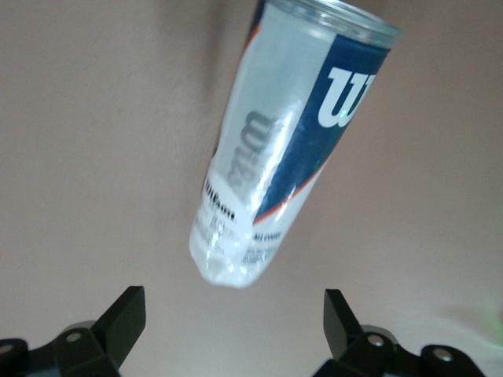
In the real world, how long is the blue label @ <293, 142>, in cm? Number only.
=> 11
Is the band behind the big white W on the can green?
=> No, it's dark blue.
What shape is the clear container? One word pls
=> Cylindrical
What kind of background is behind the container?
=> It's a plain beige surface.
